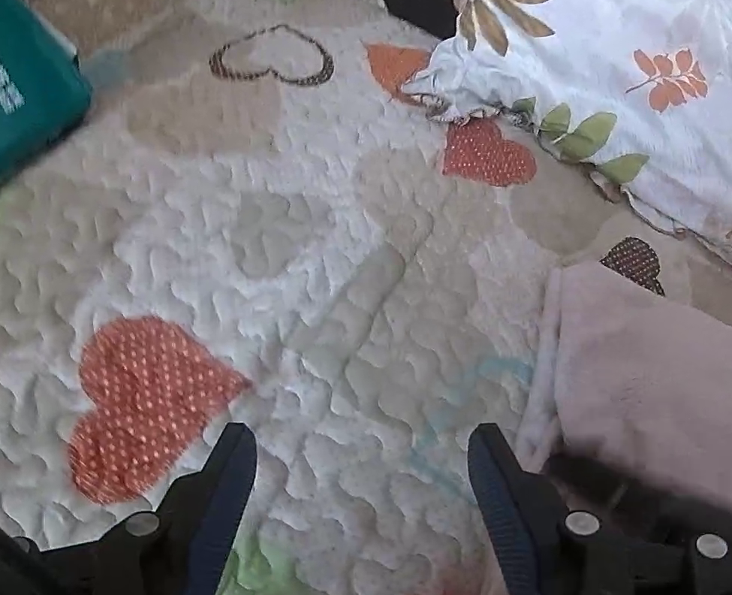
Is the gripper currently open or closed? The gripper is open.
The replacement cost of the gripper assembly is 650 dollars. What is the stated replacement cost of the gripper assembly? The stated replacement cost is 650 dollars.
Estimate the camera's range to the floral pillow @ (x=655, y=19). That's 30 cm.
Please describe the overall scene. The photo shows a quilted cover decorated with hearts in several colours, with the dark fingers of a gripper at the lower edge. A white fabric item printed with leaves lies at the upper right, and a pale pink cloth lies below it. Part of a teal object is visible at the upper left.
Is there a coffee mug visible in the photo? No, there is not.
